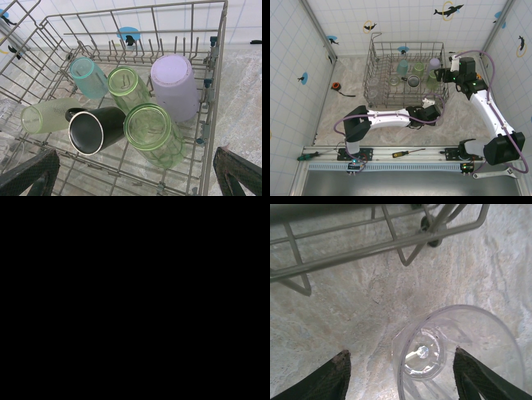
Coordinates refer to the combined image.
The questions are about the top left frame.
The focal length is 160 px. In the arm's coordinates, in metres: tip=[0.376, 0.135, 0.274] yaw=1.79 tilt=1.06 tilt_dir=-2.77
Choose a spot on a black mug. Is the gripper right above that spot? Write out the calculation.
Black mug: pixel (92, 131)
Where the gripper would land: (172, 188)
Offset right in the image ≈ -0.118 m
Offset up in the image ≈ 0.085 m
Image right, in the arm's axes = (cos(yaw), sin(yaw)) = (cos(1.79), sin(1.79)) = (-0.217, 0.976)
Image up, in the arm's axes = (-sin(yaw), cos(yaw)) = (-0.976, -0.217)
Move = offset right × image right + offset up × image up = -0.118 × (-0.217, 0.976) + 0.085 × (-0.976, -0.217) = (-0.057, -0.134) m
Target = tip + move = (0.376, 0.135) + (-0.057, -0.134) = (0.319, 0.001) m
Length of the move = √((-0.057)² + (-0.134)²) = 0.146 m
Lined up (within 0.02 m)? 0.146 ≥ 0.02, so no
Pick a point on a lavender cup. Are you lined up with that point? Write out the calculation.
Lavender cup: pixel (174, 88)
Where the gripper would land: (172, 188)
Offset right in the image ≈ 0.031 m
Offset up in the image ≈ 0.117 m
Image right, in the arm's axes = (cos(yaw), sin(yaw)) = (cos(1.79), sin(1.79)) = (-0.217, 0.976)
Image up, in the arm's axes = (-sin(yaw), cos(yaw)) = (-0.976, -0.217)
Move = offset right × image right + offset up × image up = 0.031 × (-0.217, 0.976) + 0.117 × (-0.976, -0.217) = (-0.121, 0.005) m
Target = tip + move = (0.376, 0.135) + (-0.121, 0.005) = (0.255, 0.140) m
Length of the move = √((-0.121)² + 0.005²) = 0.121 m
Lined up (within 0.02 m)? 0.121 ≥ 0.02, so no
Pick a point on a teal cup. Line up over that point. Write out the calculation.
Teal cup: pixel (88, 77)
Where the gripper would land: (172, 188)
Offset right in the image ≈ -0.141 m
Offset up in the image ≈ 0.204 m
Image right, in the arm's axes = (cos(yaw), sin(yaw)) = (cos(1.79), sin(1.79)) = (-0.217, 0.976)
Image up, in the arm's axes = (-sin(yaw), cos(yaw)) = (-0.976, -0.217)
Move = offset right × image right + offset up × image up = -0.141 × (-0.217, 0.976) + 0.204 × (-0.976, -0.217) = (-0.169, -0.182) m
Target = tip + move = (0.376, 0.135) + (-0.169, -0.182) = (0.207, -0.047) m
Length of the move = √((-0.169)² + (-0.182)²) = 0.248 m
Lined up to begin with (within 0.02 m)? 0.248 ≥ 0.02, so no
